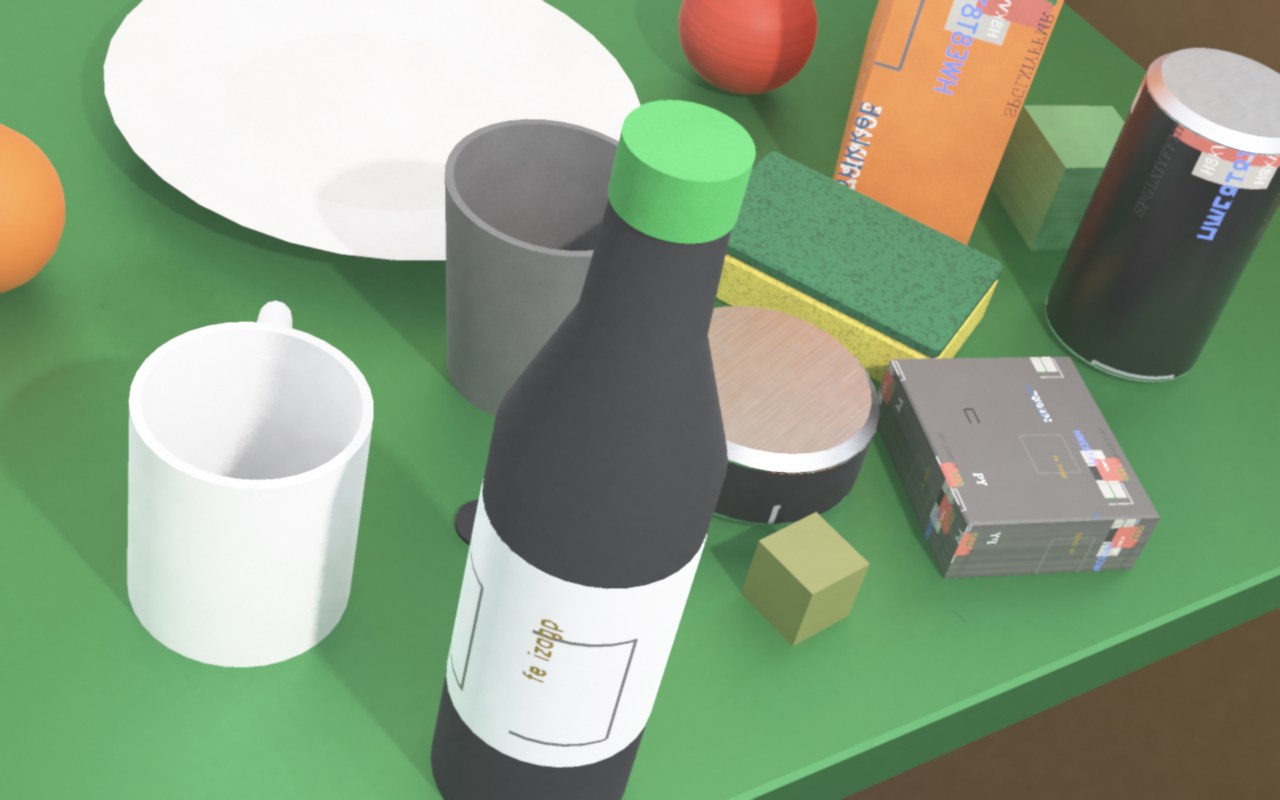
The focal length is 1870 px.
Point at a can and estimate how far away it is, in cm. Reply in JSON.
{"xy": [787, 415], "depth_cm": 64.8}
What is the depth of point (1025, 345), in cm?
76.1
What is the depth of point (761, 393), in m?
0.654
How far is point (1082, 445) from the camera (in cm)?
67.6
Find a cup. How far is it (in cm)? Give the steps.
Location: (504, 273)
Endpoints: (486, 411), (537, 119)
Span in pixels = √((537 − 486)² + (411 − 119)²) = 296 px
True span ≈ 10.5 cm
Distance from the camera = focal length × true span ÷ span in pixels = 1870 × 10.5 ÷ 296 = 66.3 cm
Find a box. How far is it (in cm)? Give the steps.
Location: (1011, 467)
Endpoints: (896, 470), (1126, 458)
Span in pixels = √((1126 − 896)² + (470 − 458)²) = 230 px
True span ≈ 8.2 cm
Distance from the camera = focal length × true span ÷ span in pixels = 1870 × 8.2 ÷ 230 = 66.7 cm
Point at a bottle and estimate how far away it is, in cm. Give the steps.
Location: (599, 486)
Endpoints: (492, 435), (722, 481)
Span in pixels = √((722 − 492)² + (481 − 435)²) = 235 px
True span ≈ 5.8 cm
Distance from the camera = focal length × true span ÷ span in pixels = 1870 × 5.8 ÷ 235 = 46.2 cm
